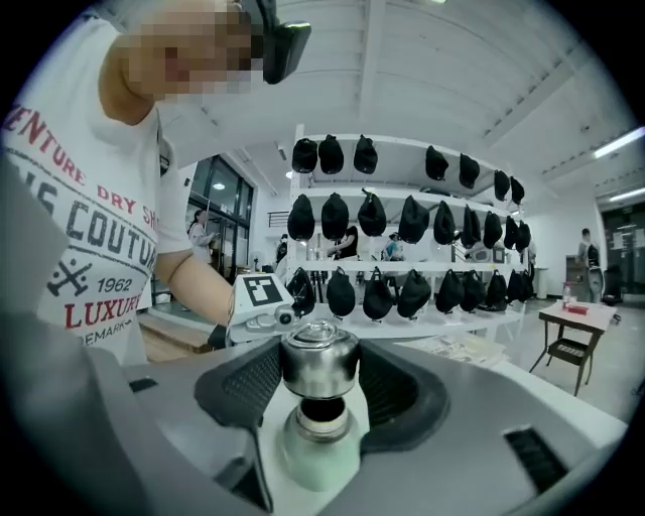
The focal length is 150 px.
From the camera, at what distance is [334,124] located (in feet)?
4.925

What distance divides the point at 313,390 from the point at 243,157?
6335mm

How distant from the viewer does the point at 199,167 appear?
10.735 ft

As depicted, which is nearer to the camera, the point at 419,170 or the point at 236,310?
the point at 236,310

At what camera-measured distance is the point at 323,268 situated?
813 mm

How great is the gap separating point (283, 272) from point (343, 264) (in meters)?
0.536

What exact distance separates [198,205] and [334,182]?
426.7cm

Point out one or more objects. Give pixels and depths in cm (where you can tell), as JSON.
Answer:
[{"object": "bottle", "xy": [319, 456]}, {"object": "steel lid", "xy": [317, 364], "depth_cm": 8.9}]

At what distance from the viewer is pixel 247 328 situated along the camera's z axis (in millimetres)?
177

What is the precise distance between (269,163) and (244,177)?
1272 millimetres

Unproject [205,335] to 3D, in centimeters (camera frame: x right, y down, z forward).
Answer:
(-143.7, 86.3, 149.8)

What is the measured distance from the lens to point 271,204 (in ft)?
22.965

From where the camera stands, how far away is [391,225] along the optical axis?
1423 millimetres

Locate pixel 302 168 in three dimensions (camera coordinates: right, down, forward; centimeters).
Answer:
(-11.7, -56.4, 81.0)

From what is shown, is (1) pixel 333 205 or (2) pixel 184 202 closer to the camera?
(1) pixel 333 205

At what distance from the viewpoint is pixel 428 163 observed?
29.54 inches

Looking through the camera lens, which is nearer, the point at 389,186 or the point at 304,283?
the point at 304,283

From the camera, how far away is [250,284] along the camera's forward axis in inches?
8.17
